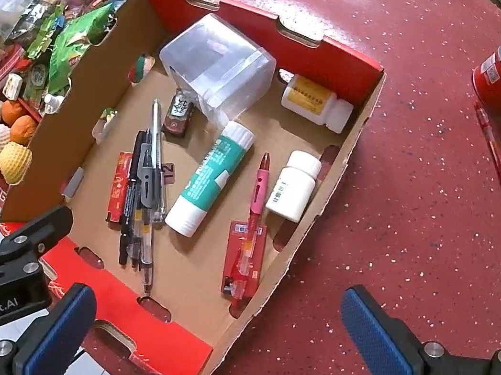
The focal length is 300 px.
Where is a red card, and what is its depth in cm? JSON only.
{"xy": [259, 251], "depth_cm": 26.2}
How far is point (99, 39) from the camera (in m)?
0.476
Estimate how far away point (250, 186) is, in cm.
27.9
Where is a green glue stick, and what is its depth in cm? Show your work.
Location: (211, 179)
Edge pixels: (175, 230), (244, 127)
Span in pixels = sqrt((244 - 175)^2 + (230 - 127)^2) = 124 px
Actual span ≈ 11.0 cm
Distance from the camera = focal length * actual span / span in pixels = 300 * 11.0 / 124 = 26.6 cm
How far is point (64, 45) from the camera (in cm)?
44.2
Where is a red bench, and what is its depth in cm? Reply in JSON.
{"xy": [406, 208], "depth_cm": 24.9}
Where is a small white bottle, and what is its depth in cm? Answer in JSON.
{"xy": [293, 184], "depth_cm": 24.1}
